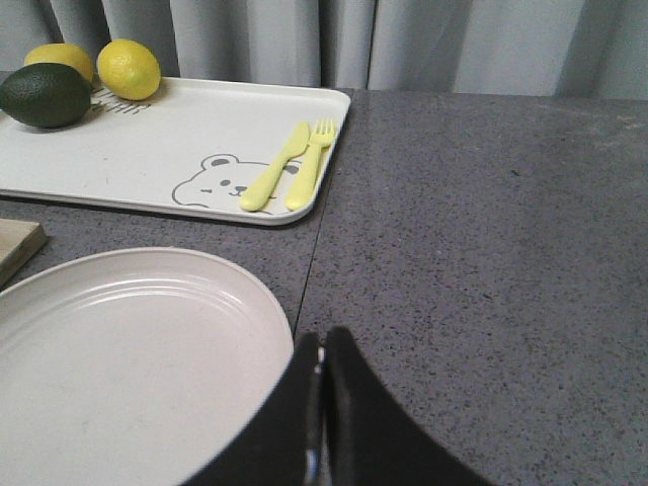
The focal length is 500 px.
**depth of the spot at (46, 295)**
Approximately 32.0 centimeters.

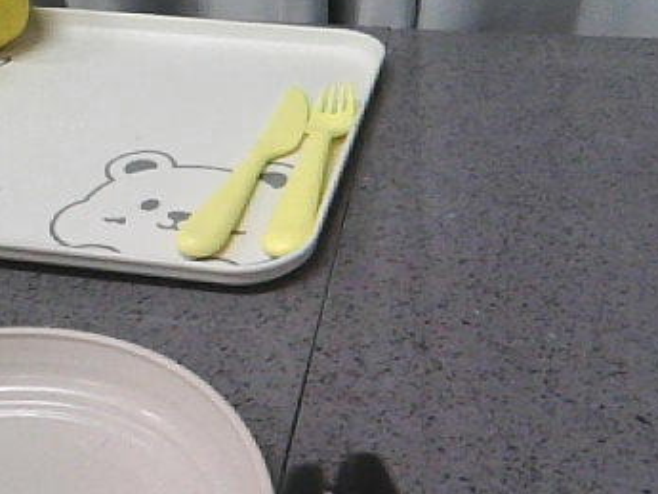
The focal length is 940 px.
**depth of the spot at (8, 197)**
Approximately 45.8 centimeters.

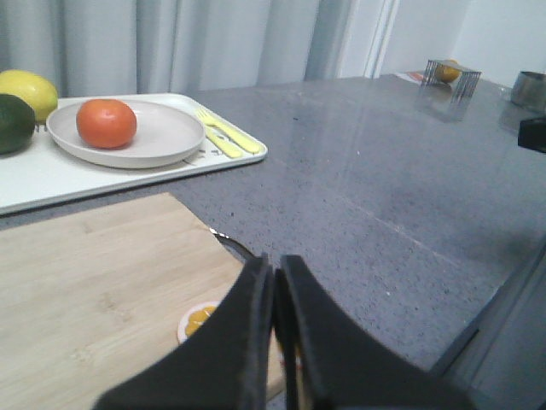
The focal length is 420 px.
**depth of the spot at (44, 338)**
Approximately 27.4 centimeters.

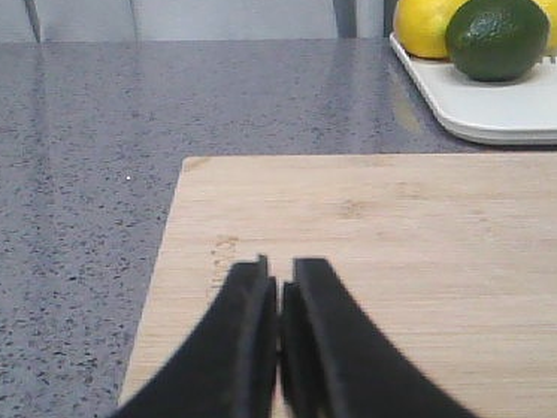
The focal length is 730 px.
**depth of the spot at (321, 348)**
Approximately 9.0 centimeters.

